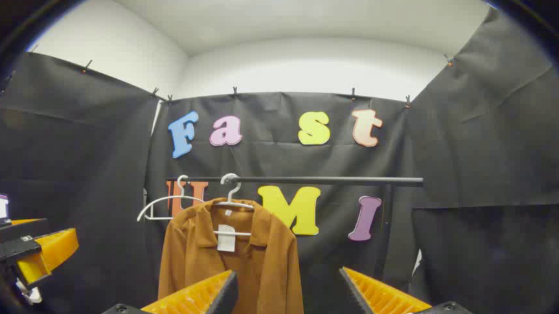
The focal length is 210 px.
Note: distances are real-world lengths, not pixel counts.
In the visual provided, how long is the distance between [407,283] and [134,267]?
1719mm

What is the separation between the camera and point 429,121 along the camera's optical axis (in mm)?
927

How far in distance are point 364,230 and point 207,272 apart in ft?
2.86

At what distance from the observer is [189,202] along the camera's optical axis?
1.20m

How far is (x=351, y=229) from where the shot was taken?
103.7cm

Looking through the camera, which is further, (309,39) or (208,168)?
(309,39)

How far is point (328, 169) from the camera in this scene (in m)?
1.17

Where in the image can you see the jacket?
(239,270)

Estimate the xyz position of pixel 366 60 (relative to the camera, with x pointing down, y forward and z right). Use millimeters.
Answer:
(-1116, 1719, 828)

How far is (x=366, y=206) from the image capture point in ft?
3.45

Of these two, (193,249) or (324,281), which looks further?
(324,281)

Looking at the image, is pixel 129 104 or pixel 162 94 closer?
pixel 129 104

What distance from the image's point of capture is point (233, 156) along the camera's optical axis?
1.28 m

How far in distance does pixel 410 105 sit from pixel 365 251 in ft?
3.57

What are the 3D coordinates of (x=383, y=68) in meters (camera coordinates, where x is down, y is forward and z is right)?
(-1.013, 1.653, 0.967)

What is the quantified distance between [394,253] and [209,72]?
249.1 cm

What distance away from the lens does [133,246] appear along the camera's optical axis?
980mm

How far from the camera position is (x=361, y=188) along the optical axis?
1.09 m
